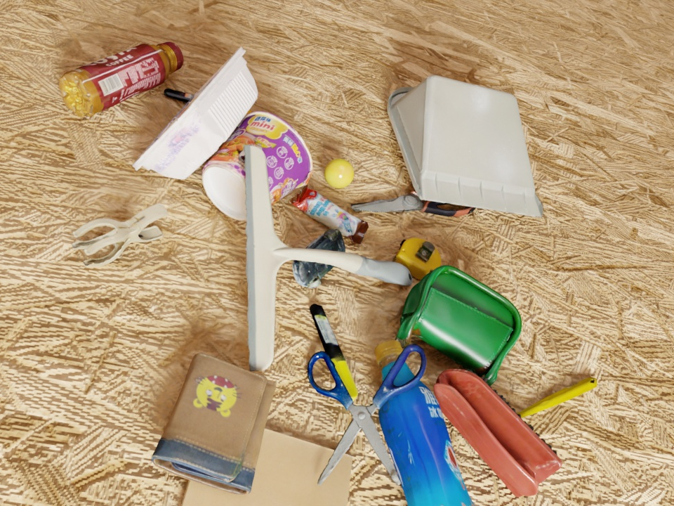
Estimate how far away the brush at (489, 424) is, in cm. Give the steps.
Edges: (440, 373), (544, 480)
Actual span parallel to the image plane ≈ 15.5 cm
Apparent span = sqrt((544 - 440)^2 + (480 - 373)^2) = 149 px
Focal length ≈ 640 px
Distance from the camera = focal length * actual span / apparent span = 640 * 15.5 / 149 = 66.6 cm
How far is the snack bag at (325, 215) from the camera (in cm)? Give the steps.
Edges: (297, 194), (364, 235)
Actual span parallel to the image plane ≈ 10.1 cm
Apparent span = sqrt((364 - 297)^2 + (235 - 194)^2) = 79 px
Distance from the camera = focal length * actual span / apparent span = 640 * 10.1 / 79 = 81.8 cm
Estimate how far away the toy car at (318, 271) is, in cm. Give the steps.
Edges: (341, 234), (297, 283)
Actual span parallel to the image plane ≈ 7.8 cm
Apparent span = sqrt((341 - 297)^2 + (283 - 234)^2) = 66 px
Distance from the camera = focal length * actual span / apparent span = 640 * 7.8 / 66 = 75.6 cm
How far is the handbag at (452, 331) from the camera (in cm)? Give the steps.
Edges: (408, 293), (514, 344)
Actual span parallel to the image plane ≈ 13.8 cm
Apparent span = sqrt((514 - 408)^2 + (344 - 293)^2) = 118 px
Distance from the camera = focal length * actual span / apparent span = 640 * 13.8 / 118 = 74.8 cm
